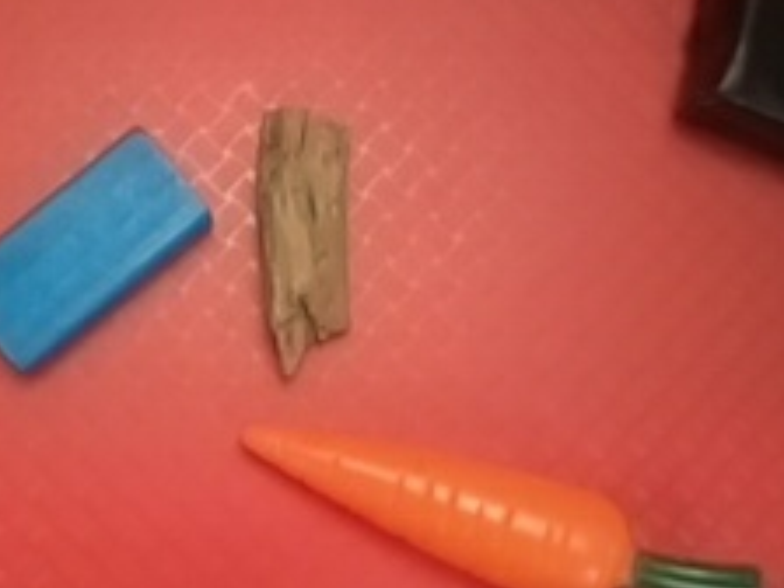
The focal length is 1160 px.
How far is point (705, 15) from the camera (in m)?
0.296
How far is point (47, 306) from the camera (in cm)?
28.1
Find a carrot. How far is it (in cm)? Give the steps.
Location: (544, 540)
Opposite edges: (484, 578), (513, 470)
Size in pixels = √((513 − 484)² + (578 − 470)²) = 112 px
Physical size ≈ 2.8 cm
Depth = focal length × physical size ÷ size in pixels = 1160 × 2.8 ÷ 112 = 29.0 cm
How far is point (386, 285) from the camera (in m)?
0.297
